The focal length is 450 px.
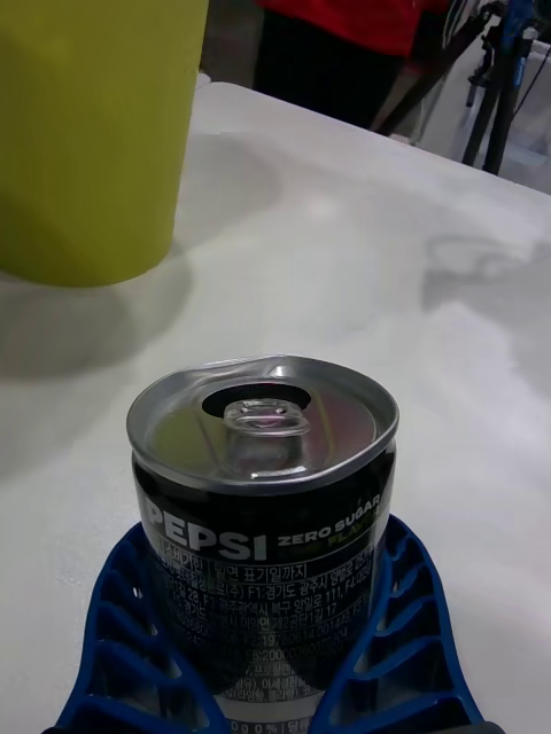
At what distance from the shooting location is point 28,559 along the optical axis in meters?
0.22

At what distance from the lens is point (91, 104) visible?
0.815 feet

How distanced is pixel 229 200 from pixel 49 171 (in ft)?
0.79

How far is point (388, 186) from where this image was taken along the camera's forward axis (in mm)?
593

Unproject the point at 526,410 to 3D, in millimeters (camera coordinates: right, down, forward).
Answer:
(201, 32, 357)

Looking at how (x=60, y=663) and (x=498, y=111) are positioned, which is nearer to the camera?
(x=60, y=663)

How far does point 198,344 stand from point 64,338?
92 millimetres

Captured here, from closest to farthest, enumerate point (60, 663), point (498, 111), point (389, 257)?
point (60, 663) → point (389, 257) → point (498, 111)

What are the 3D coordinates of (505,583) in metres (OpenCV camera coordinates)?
(0.132, 0.122, 0.255)

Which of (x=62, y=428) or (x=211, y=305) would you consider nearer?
(x=62, y=428)

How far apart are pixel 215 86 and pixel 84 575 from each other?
752mm

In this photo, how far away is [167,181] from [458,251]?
34.0 cm

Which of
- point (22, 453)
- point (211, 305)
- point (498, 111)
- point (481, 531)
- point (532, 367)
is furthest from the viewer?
point (498, 111)

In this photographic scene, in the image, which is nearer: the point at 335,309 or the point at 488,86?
the point at 335,309

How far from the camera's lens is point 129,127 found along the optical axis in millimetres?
270

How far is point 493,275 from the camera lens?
48.9 centimetres

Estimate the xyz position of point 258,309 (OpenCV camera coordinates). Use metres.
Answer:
(-0.013, -0.050, 0.374)

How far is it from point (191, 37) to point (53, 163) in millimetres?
111

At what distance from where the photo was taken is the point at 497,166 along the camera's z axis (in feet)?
3.53

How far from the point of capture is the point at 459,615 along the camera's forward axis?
0.24m

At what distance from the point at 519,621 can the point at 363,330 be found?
22.7cm

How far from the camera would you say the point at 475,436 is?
32.7 cm

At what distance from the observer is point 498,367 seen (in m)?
0.39
